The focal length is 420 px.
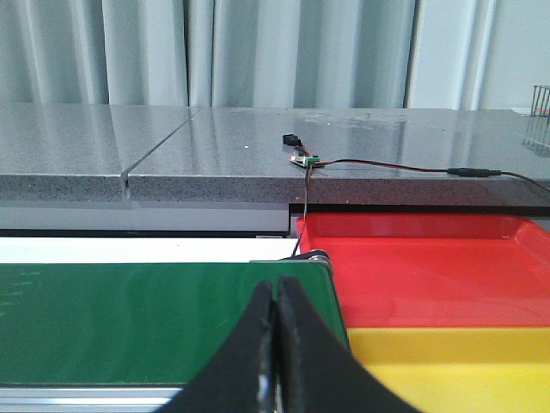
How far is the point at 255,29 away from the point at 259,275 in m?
0.943

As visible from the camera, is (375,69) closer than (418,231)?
No

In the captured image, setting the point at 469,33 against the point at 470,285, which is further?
the point at 469,33

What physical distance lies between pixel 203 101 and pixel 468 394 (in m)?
0.995

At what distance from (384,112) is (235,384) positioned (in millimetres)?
1116

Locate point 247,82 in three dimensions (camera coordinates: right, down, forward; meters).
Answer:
(-0.070, -0.326, 1.209)

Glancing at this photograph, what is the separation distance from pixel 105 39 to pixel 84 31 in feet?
0.181

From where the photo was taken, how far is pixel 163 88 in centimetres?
116.4

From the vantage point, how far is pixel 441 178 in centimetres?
57.2

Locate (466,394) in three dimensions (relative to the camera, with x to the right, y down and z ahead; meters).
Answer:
(0.155, 0.159, 0.343)

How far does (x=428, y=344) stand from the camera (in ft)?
1.222

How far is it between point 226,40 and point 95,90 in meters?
0.390

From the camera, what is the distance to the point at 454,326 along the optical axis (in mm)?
376

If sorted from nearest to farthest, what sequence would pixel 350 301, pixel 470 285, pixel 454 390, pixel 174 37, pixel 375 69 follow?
1. pixel 454 390
2. pixel 350 301
3. pixel 470 285
4. pixel 174 37
5. pixel 375 69

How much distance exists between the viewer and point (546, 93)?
44.52 inches

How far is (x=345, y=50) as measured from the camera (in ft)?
3.801

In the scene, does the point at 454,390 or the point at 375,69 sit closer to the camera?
the point at 454,390

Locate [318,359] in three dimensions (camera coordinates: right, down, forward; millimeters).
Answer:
(8, 28, 74)

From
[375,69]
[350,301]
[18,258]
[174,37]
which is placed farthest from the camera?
[375,69]

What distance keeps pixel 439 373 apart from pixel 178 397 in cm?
35.8

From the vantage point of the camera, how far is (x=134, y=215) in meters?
0.604

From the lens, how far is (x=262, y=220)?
2.004 feet

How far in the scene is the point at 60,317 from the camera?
324mm
